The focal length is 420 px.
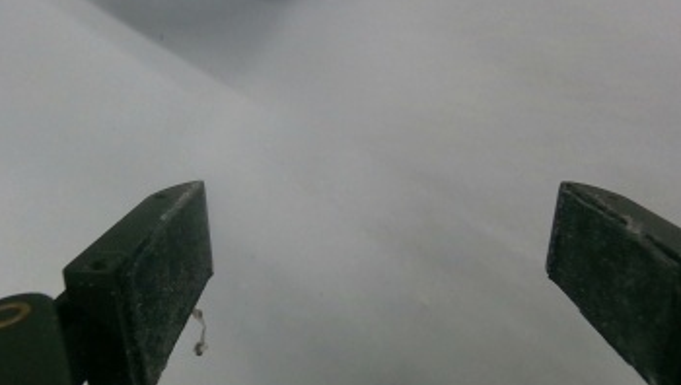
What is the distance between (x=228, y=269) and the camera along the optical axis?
0.489ft

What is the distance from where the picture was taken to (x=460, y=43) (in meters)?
0.147

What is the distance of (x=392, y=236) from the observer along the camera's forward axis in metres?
0.142

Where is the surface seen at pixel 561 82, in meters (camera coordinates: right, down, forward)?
(0.075, -0.037, 0.140)

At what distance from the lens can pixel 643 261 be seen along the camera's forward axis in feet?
0.225

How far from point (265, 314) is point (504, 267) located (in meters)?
0.081

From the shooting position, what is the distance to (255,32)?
0.160 m

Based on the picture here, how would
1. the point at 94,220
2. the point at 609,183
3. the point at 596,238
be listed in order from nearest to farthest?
the point at 596,238, the point at 609,183, the point at 94,220

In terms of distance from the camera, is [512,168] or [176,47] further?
[176,47]

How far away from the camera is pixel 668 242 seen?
0.219 feet

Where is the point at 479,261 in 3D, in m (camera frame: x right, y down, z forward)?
(0.045, 0.022, 0.137)

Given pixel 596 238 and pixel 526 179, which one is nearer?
pixel 596 238

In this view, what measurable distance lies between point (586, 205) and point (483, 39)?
8.6 cm

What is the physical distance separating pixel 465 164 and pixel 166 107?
0.371ft

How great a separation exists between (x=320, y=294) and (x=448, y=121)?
0.073 metres

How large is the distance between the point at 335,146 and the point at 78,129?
0.103 metres

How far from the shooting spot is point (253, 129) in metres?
0.155

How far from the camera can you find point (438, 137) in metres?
0.144

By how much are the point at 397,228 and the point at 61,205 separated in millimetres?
128

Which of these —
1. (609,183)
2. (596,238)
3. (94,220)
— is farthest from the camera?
(94,220)

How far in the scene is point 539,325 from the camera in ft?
0.432

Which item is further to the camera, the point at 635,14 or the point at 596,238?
the point at 635,14

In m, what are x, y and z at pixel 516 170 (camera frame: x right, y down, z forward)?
(0.058, -0.007, 0.138)
